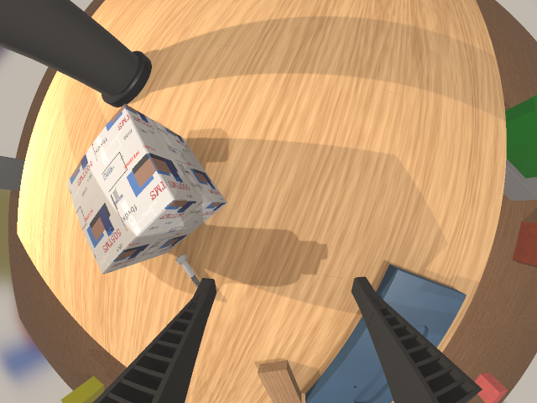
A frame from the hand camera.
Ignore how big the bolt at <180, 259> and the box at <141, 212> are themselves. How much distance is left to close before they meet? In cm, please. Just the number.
1.3
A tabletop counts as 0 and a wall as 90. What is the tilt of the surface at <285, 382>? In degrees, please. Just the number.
1
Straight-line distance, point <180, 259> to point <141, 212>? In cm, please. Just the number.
10.2
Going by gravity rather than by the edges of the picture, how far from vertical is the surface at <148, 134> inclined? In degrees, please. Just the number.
0
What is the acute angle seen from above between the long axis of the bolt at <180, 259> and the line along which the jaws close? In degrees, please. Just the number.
54
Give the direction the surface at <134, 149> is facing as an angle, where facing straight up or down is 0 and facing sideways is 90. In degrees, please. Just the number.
0
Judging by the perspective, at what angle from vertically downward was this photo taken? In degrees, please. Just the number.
7
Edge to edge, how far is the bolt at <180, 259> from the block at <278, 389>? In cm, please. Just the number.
10.5
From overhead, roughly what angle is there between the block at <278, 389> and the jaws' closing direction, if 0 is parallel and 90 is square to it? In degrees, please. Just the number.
72
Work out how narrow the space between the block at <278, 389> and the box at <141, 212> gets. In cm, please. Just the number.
17.0
